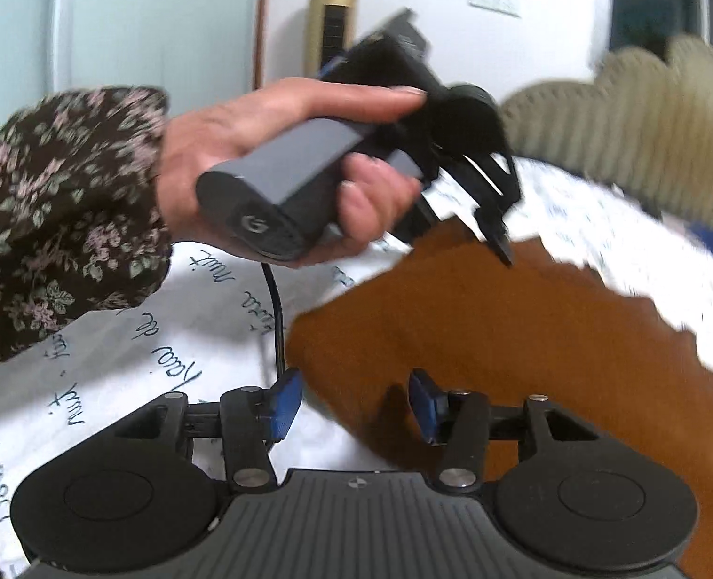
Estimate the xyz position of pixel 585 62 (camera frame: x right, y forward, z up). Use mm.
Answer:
(794, 827, 794)

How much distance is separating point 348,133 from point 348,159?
17 mm

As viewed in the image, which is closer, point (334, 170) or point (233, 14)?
point (334, 170)

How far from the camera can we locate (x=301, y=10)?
90.5 centimetres

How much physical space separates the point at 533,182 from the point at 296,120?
0.530m

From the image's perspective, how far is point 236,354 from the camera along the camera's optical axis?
20.0 cm

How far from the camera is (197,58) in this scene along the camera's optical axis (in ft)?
2.264

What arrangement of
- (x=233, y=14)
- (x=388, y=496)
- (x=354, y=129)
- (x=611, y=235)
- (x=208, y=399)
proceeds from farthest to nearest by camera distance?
(x=233, y=14)
(x=611, y=235)
(x=208, y=399)
(x=354, y=129)
(x=388, y=496)

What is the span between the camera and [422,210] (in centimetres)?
25.6

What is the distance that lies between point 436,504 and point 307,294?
0.202 metres

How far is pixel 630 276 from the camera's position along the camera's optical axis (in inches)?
13.57

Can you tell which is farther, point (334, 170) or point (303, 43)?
point (303, 43)

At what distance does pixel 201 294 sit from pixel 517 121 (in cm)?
112.7

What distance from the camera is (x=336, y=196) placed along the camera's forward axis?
0.421 ft

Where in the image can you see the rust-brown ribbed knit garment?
[502,336]

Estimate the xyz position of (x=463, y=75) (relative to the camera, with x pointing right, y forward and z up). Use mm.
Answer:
(353, 961, 705)

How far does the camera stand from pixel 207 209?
115mm

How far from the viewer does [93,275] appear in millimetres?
100
